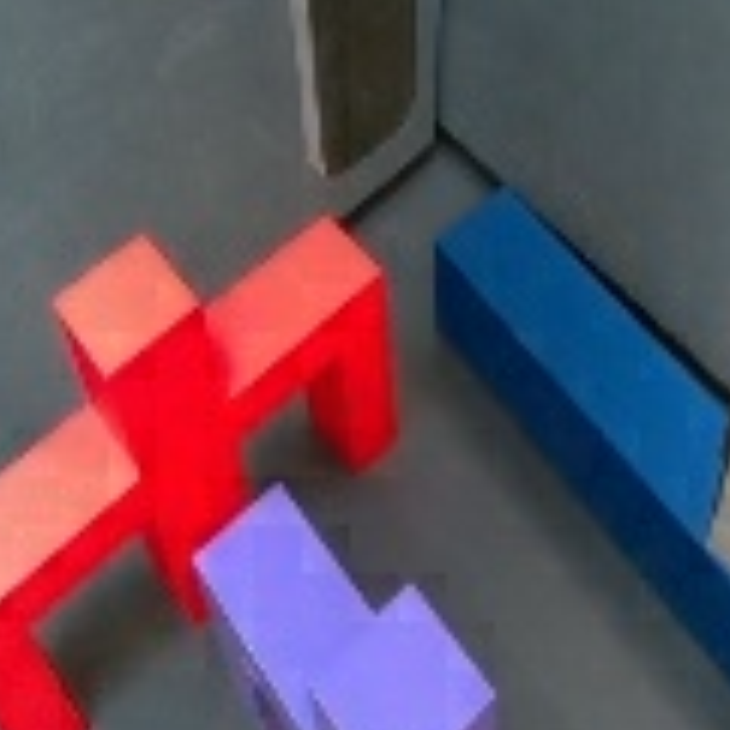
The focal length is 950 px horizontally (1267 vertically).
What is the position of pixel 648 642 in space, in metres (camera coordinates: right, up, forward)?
(0.098, -0.072, 0.313)

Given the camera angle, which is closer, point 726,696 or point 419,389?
point 726,696

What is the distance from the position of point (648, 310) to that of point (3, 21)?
257 mm

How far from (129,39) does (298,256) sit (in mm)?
113

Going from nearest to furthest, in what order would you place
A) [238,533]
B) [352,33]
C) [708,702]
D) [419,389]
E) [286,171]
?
[352,33] → [238,533] → [708,702] → [419,389] → [286,171]

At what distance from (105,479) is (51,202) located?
12.1cm

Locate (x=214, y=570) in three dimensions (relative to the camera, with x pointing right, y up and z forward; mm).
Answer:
(-41, -43, 266)

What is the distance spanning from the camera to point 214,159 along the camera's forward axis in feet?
1.325

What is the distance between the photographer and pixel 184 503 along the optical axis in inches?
11.93

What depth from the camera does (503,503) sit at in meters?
0.349

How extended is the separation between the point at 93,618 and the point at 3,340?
8.6cm

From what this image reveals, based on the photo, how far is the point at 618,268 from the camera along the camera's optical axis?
389mm

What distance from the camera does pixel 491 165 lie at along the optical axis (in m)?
0.431

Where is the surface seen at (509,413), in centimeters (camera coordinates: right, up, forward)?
(5.8, -1.5, 37.0)

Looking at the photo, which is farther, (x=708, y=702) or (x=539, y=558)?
(x=539, y=558)

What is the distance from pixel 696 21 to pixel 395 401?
167 mm

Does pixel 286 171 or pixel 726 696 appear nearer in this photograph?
pixel 726 696

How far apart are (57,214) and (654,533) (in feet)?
0.782

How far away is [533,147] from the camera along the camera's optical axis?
418 millimetres

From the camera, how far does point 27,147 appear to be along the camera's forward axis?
37.1 centimetres

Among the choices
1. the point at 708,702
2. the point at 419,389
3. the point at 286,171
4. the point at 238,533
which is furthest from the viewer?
the point at 286,171

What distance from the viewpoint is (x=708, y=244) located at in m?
0.365

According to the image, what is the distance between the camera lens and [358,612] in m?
0.254
